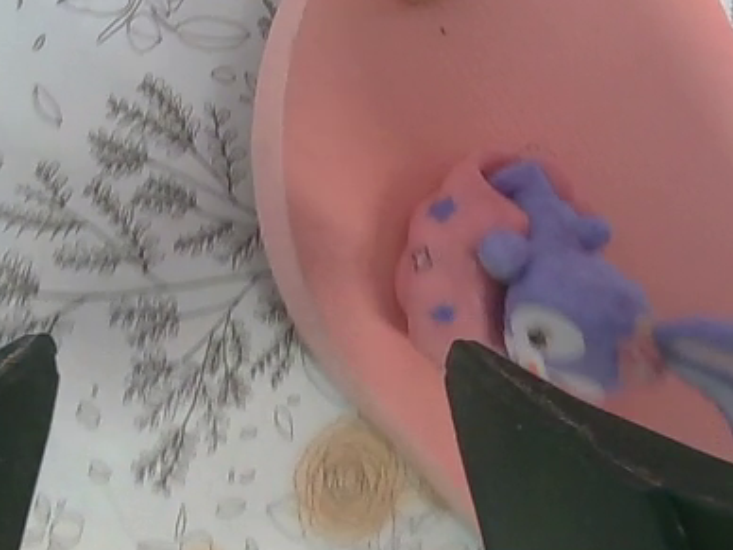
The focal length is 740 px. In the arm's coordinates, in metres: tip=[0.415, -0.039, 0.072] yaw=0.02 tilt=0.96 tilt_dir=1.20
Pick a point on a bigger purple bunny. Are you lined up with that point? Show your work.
Bigger purple bunny: at (577, 316)
Where the gripper would land if lowered straight down: (162, 333)
Gap right in the image ~ 0.056 m
Gap up in the image ~ 0.008 m
Image right, in the arm's axes = (cos(yaw), sin(yaw)) = (cos(0.02), sin(0.02)) = (1.000, 0.020)
Image up, in the arm's axes = (-sin(yaw), cos(yaw)) = (-0.020, 1.000)
Move = gap right * image right + gap up * image up = 0.056 * (1.000, 0.020) + 0.008 * (-0.020, 1.000) = (0.056, 0.009) m
New position = tip + move = (0.415, -0.039) + (0.056, 0.009) = (0.471, -0.030) m
Distance to move = sqrt(0.056**2 + 0.009**2) = 0.057 m
Lined up (within 0.02 m)? 0.057 >= 0.02, so no
